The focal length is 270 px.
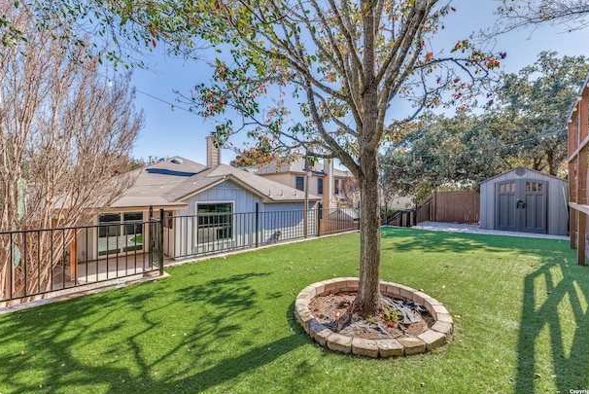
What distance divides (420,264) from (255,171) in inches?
612

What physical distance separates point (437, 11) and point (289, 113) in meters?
2.60

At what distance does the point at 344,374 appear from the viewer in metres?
2.15

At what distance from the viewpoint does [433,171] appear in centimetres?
1422

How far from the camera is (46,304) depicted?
3532 millimetres

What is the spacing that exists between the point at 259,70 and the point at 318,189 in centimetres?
1654

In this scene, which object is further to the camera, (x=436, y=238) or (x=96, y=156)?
(x=436, y=238)

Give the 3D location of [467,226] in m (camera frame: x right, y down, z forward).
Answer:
(8.12, 1.36, 12.47)

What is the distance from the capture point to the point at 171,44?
135 inches

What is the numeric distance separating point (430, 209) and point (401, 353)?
45.4 feet

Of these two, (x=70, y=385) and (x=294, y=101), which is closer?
(x=70, y=385)

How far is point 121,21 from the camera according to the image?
3057 mm

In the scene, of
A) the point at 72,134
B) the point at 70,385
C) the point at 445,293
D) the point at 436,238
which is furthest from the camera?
the point at 436,238

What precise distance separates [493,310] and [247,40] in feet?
14.0

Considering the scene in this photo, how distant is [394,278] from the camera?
14.6ft

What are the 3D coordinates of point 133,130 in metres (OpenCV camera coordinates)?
(-3.34, -1.38, 5.63)

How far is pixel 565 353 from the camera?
2.32 meters

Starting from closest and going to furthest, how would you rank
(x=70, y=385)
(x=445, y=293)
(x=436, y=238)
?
(x=70, y=385)
(x=445, y=293)
(x=436, y=238)

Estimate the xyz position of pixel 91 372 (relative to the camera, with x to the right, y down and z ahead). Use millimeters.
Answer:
(-1634, 1411, 2222)

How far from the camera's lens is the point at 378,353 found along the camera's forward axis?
2361mm

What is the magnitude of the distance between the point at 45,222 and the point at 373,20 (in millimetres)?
5644

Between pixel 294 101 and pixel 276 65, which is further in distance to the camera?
pixel 294 101

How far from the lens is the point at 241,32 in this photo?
9.36 ft
